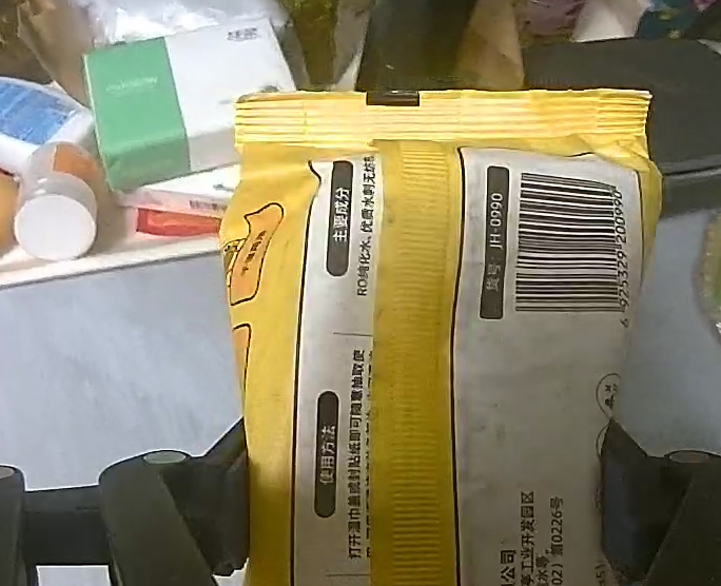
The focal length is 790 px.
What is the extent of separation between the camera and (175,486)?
0.105 metres

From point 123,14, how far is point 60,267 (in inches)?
7.25

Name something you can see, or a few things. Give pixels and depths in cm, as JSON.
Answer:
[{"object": "yellow wipes pack", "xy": [437, 339], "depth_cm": 12.3}]

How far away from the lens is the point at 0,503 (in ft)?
0.288

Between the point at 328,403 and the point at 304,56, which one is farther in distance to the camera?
the point at 304,56

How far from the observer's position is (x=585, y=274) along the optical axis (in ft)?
0.416

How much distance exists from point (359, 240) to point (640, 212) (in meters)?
0.051

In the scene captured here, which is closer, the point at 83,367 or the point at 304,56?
the point at 83,367

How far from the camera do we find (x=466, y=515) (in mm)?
118

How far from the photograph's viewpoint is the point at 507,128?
0.460 feet

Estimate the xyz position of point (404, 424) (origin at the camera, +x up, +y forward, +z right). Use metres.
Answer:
(-0.020, 0.121, 0.007)

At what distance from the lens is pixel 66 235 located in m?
0.463

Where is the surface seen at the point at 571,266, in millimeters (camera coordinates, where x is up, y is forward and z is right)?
(4, 127, 35)

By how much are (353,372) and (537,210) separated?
0.135 ft

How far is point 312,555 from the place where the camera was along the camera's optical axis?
11.7 cm

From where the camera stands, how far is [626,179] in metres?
0.134

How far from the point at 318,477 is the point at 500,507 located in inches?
1.13

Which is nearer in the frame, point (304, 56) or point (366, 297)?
point (366, 297)
